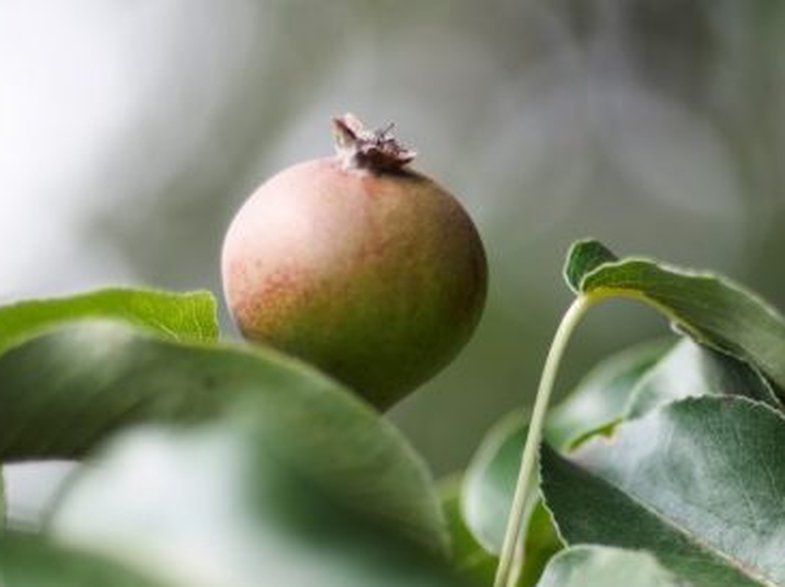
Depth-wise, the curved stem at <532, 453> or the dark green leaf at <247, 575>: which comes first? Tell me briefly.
The dark green leaf, it seems.
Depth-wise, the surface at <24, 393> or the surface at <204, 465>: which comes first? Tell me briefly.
The surface at <204, 465>, it seems.
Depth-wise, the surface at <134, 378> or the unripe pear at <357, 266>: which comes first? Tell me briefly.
The surface at <134, 378>, it seems.
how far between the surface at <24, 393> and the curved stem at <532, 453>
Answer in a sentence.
That's roughly 71 mm.
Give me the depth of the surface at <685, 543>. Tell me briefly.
307 mm, roughly.
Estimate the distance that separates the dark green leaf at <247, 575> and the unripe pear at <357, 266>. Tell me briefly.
Just about 99 mm.
